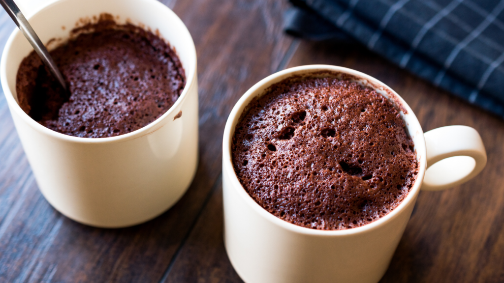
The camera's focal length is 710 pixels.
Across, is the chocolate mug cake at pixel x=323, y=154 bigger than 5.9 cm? yes
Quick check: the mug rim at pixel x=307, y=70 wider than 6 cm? yes
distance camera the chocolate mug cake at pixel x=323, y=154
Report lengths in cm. 28.8
